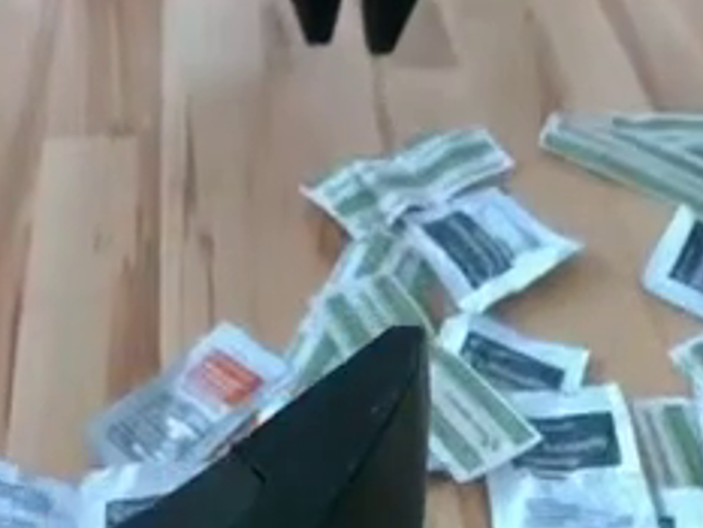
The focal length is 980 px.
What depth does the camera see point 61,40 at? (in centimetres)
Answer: 44.4 centimetres
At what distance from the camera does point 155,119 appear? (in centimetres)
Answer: 41.3 centimetres
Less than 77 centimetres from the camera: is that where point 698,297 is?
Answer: yes
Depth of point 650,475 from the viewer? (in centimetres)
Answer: 31.1 centimetres
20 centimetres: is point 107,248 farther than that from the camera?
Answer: yes
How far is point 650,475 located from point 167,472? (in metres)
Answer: 0.151 metres
